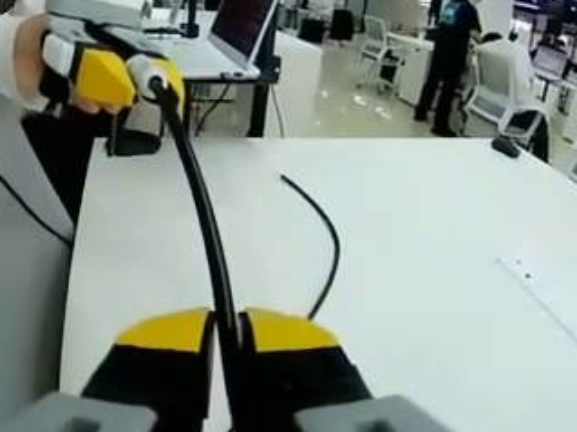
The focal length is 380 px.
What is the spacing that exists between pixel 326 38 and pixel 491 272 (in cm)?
557.1

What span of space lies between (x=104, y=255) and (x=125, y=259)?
0.089 feet

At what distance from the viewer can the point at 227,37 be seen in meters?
0.75

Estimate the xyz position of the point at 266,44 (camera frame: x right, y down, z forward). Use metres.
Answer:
(-0.040, -0.356, 0.736)

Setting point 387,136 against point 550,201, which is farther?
point 387,136

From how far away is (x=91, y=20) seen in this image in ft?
0.71

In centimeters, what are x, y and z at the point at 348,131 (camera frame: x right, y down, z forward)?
(50.3, -68.8, 308.1)

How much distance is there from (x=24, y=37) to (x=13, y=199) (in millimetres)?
172

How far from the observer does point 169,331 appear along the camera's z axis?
0.310 feet

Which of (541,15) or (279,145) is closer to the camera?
(279,145)

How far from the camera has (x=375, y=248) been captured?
51.4 centimetres

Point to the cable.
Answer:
[203,210]

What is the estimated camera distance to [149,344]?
0.286 ft

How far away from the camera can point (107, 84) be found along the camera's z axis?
186 mm

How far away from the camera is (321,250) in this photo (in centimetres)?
49.4

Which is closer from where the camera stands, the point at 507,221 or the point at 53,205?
the point at 53,205

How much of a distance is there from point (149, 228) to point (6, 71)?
0.875ft

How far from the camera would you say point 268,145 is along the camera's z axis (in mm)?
749
